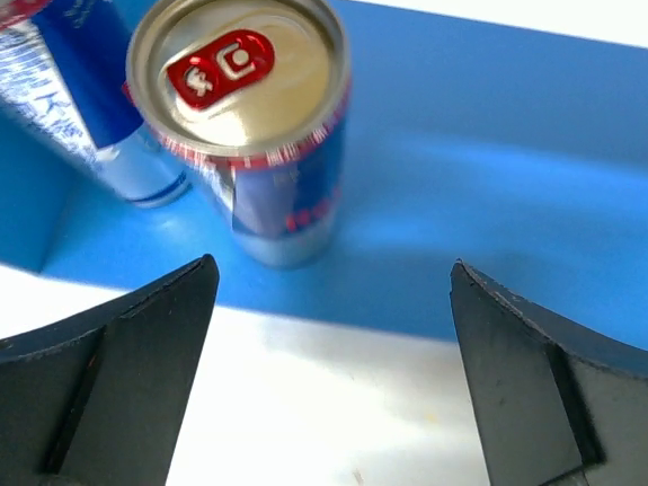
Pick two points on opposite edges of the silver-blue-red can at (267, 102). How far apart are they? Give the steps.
Physical size ≈ 4.7 cm
Endpoints: (189, 164), (347, 40)
Size in the image = sqrt((347 - 189)^2 + (164 - 40)^2) = 201 px
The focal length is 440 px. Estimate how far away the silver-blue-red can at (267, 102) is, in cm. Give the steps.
Distance from the camera = focal length * physical size / size in the image = 440 * 4.7 / 201 = 10.3 cm
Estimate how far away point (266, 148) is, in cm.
9.8
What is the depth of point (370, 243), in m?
0.229
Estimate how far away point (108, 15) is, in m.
0.136
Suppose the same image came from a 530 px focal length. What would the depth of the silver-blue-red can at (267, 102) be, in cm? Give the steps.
Distance from the camera = focal length * physical size / size in the image = 530 * 4.7 / 201 = 12.4 cm
